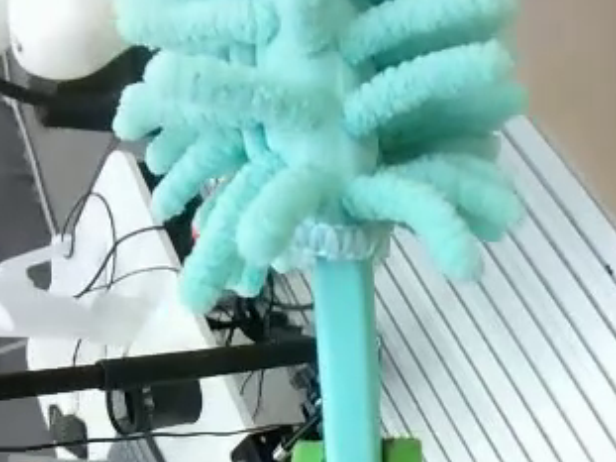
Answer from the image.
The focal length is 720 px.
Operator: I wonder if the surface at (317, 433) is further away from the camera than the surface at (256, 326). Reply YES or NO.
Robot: NO.
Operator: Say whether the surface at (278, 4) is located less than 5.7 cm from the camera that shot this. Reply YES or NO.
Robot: NO.
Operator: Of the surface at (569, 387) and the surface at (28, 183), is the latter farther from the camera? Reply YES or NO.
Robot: YES.
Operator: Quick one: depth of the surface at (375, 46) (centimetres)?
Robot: 10.1 cm.
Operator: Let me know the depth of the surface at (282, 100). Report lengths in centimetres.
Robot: 10.1 cm.
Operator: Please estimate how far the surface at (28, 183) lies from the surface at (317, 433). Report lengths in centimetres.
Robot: 341.2 cm.
